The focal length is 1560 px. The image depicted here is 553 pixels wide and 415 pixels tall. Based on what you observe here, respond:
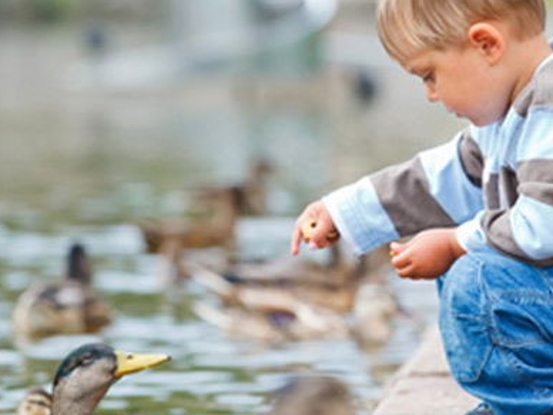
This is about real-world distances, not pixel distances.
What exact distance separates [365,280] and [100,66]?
18.6 metres

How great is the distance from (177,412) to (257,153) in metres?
9.91

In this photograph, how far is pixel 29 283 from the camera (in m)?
8.64

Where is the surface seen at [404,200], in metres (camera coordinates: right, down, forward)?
(0.33, -0.02, 4.07)

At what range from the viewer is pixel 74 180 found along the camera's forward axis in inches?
521

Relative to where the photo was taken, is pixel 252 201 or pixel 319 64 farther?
pixel 319 64

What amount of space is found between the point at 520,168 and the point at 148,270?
226 inches

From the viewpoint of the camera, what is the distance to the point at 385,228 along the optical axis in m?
4.08

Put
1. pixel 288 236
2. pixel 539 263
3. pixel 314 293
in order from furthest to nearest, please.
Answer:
1. pixel 288 236
2. pixel 314 293
3. pixel 539 263

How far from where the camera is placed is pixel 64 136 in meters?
17.0

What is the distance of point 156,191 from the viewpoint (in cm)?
1266

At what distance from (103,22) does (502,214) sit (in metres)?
43.8

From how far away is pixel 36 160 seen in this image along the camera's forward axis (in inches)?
580

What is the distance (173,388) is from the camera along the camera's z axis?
624 cm

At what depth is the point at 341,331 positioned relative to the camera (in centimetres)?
753

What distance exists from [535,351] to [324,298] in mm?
4429

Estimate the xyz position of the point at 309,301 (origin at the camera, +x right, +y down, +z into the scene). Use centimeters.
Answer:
(17, 48, 801)

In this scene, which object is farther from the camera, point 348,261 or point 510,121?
point 348,261

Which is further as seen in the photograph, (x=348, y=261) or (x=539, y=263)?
(x=348, y=261)

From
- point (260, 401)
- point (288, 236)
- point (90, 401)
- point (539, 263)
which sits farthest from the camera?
point (288, 236)

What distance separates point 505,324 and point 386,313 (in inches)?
149

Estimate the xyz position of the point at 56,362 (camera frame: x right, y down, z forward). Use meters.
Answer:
(-0.97, 0.69, 6.88)

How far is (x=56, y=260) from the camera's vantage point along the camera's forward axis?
9.36 m
